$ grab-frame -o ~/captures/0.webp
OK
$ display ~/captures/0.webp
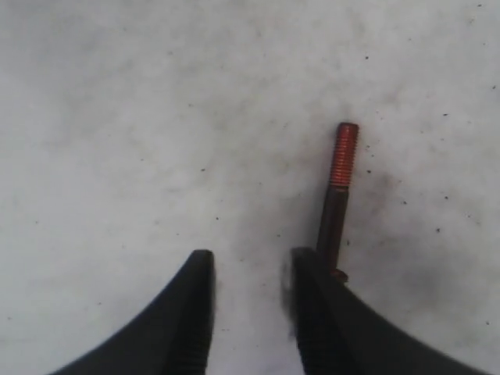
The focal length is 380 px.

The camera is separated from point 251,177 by 17 cm.
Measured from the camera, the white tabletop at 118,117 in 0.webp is 16 cm away.
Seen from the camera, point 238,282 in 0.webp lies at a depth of 17 cm.
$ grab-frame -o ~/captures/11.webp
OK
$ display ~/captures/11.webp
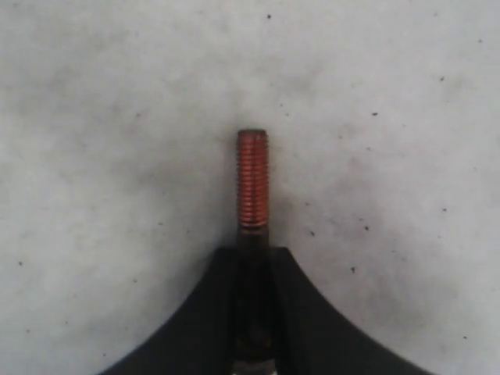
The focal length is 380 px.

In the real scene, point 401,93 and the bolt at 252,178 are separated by 5 cm, point to point.
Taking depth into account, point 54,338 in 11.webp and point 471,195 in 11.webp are 14 cm apart.
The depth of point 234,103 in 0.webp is 16 cm.
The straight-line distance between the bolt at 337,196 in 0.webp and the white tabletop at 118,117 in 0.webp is 10 cm.
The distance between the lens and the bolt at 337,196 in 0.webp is 16 cm.
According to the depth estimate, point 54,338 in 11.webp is 11 cm from the camera.
